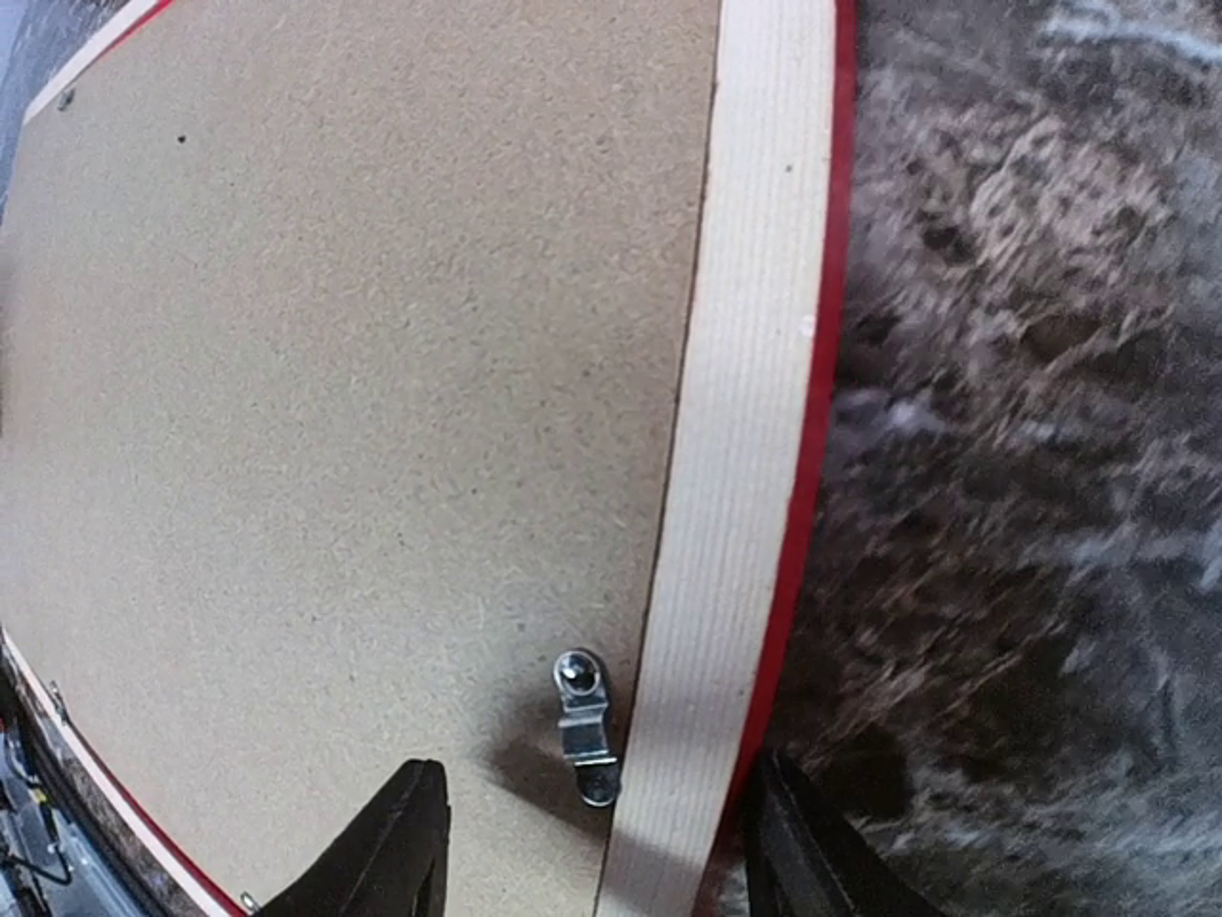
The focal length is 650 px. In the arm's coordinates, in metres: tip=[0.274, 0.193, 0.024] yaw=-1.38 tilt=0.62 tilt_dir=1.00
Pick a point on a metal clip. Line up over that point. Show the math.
Metal clip: at (579, 669)
Going straight down, the gripper lands at: (610, 778)
Error right in the picture ≈ -0.007 m
Error up in the picture ≈ 0.018 m
Picture right, in the arm's axes = (cos(yaw), sin(yaw)) = (cos(-1.38), sin(-1.38)) = (0.190, -0.982)
Picture up, in the arm's axes = (-sin(yaw), cos(yaw)) = (0.982, 0.190)
Move = error right * picture right + error up * picture up = -0.007 * (0.190, -0.982) + 0.018 * (0.982, 0.190) = (0.016, 0.010) m
New position = tip + move = (0.274, 0.193) + (0.016, 0.010) = (0.290, 0.203) m
Distance to move = sqrt(0.016^2 + 0.010^2) = 0.019 m
Lined up already (within 0.02 m)? 0.019 < 0.02, so yes
